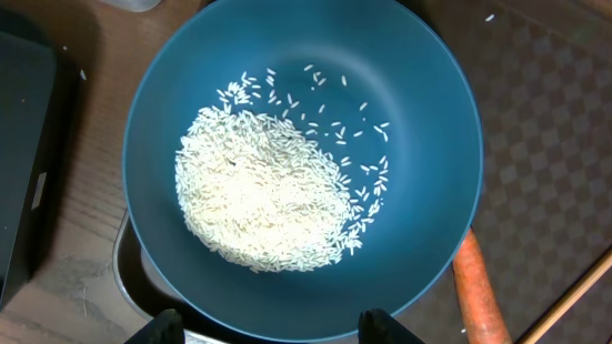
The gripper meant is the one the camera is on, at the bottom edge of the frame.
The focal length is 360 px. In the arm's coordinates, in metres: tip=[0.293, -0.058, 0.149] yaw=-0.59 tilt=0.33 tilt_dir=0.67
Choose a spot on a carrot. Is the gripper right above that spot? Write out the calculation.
Carrot: at (488, 334)
Going straight down, the gripper lands at: (248, 221)
Gap right in the image ≈ 0.167 m
Gap up in the image ≈ -0.081 m
Image right, in the arm's axes = (cos(yaw), sin(yaw)) = (cos(-0.59), sin(-0.59)) = (0.831, -0.556)
Image up, in the arm's axes = (-sin(yaw), cos(yaw)) = (0.556, 0.831)
Move = gap right × image right + gap up × image up = 0.167 × (0.831, -0.556) + (-0.081) × (0.556, 0.831) = (0.094, -0.160) m
Target = tip + move = (0.293, -0.058) + (0.094, -0.160) = (0.387, -0.218) m
Distance to move = √(0.094² + (-0.160)²) = 0.186 m
Lined up (within 0.02 m)? 0.186 ≥ 0.02, so no
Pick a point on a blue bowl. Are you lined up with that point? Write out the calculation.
Blue bowl: at (364, 40)
Going straight down, the gripper lands at: (248, 221)
Gap right in the image ≈ 0.069 m
Gap up in the image ≈ 0.112 m
Image right, in the arm's axes = (cos(yaw), sin(yaw)) = (cos(-0.59), sin(-0.59)) = (0.831, -0.556)
Image up, in the arm's axes = (-sin(yaw), cos(yaw)) = (0.556, 0.831)
Move = gap right × image right + gap up × image up = 0.069 × (0.831, -0.556) + 0.112 × (0.556, 0.831) = (0.120, 0.055) m
Target = tip + move = (0.293, -0.058) + (0.120, 0.055) = (0.413, -0.003) m
Distance to move = √(0.120² + 0.055²) = 0.132 m
Lined up (within 0.02 m)? 0.132 ≥ 0.02, so no
